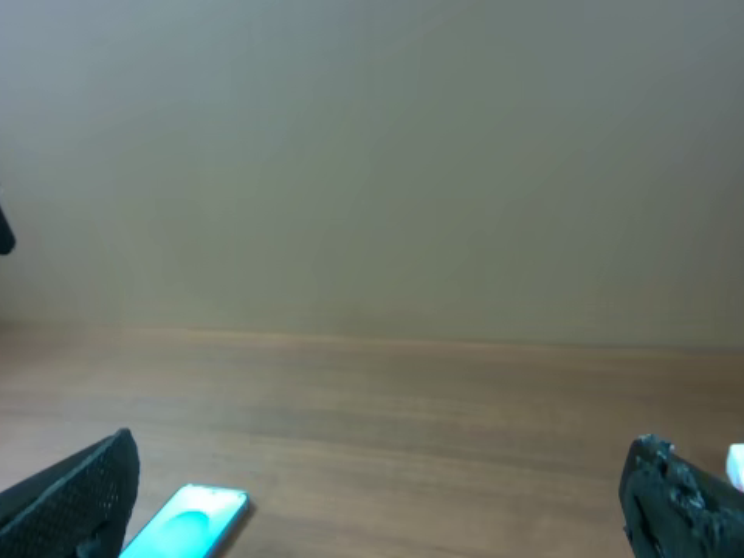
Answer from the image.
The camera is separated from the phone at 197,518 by 39.6 cm.
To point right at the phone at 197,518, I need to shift 14.7 cm to the left and 26.7 cm down.
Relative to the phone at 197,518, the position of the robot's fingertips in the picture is higher.
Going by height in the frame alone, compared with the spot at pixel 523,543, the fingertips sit higher.
